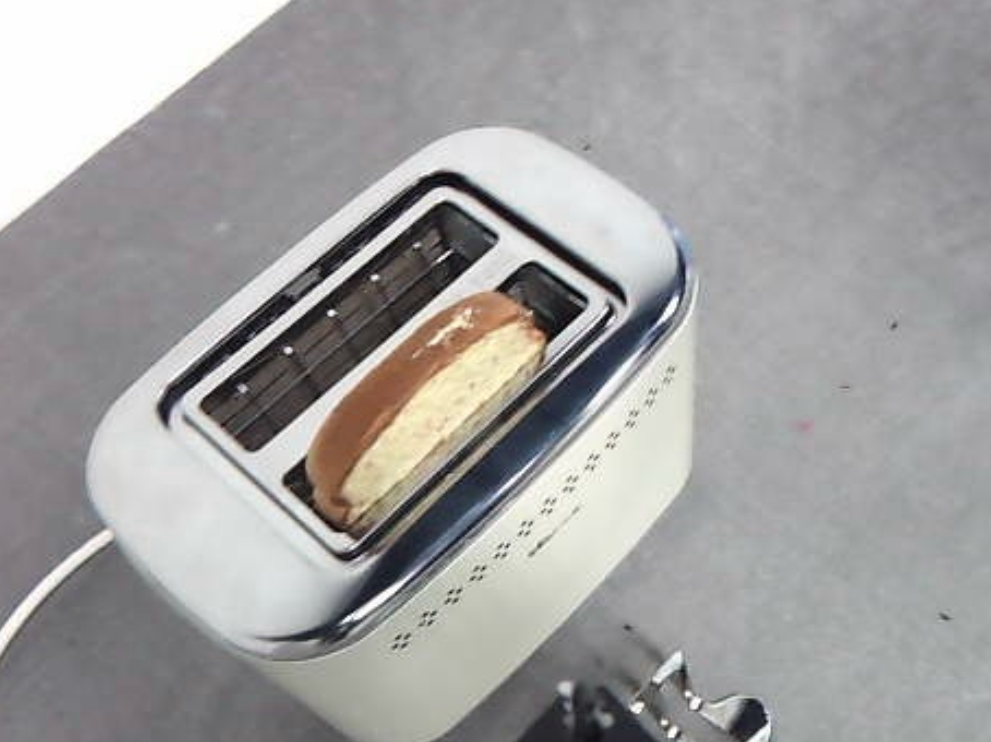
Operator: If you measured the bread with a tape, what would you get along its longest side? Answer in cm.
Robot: 10 cm.
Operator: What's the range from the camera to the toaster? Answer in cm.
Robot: 38 cm.
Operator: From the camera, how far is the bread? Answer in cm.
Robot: 35 cm.
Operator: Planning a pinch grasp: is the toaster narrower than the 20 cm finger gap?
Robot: No.
